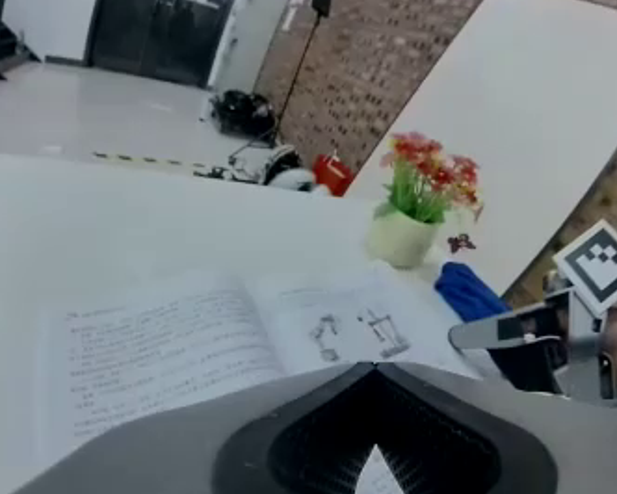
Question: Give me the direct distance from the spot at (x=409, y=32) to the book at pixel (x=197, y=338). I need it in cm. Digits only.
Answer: 194.6

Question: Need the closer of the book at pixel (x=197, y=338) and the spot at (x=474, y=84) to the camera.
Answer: book at pixel (x=197, y=338)

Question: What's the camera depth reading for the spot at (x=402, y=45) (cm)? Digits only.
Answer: 144.2

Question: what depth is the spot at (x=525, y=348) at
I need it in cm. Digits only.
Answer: 23.2

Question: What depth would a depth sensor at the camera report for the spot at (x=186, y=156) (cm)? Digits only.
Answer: 219.8

